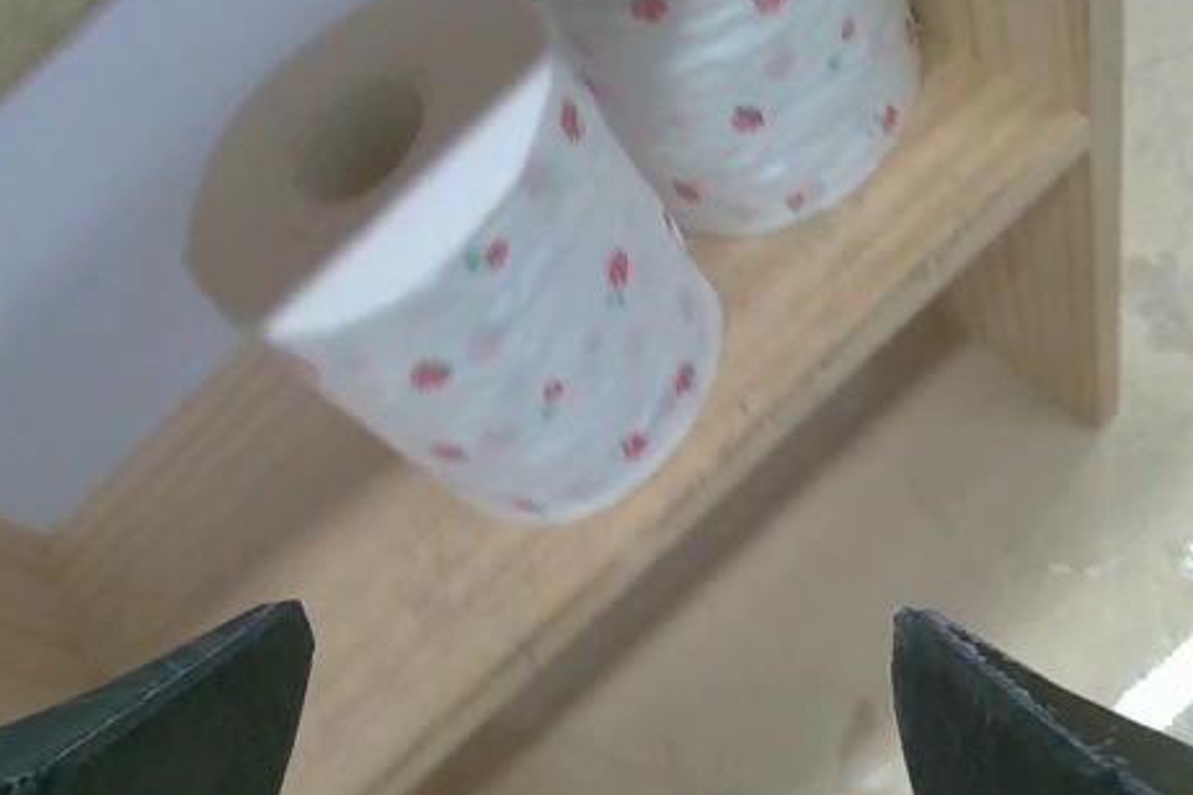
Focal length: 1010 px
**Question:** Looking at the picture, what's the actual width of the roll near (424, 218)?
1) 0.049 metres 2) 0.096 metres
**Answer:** 2

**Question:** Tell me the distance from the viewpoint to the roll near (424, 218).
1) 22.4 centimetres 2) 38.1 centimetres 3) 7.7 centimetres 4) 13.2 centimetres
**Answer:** 1

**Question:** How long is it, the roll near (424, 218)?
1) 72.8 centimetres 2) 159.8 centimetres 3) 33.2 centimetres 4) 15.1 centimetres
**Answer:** 4

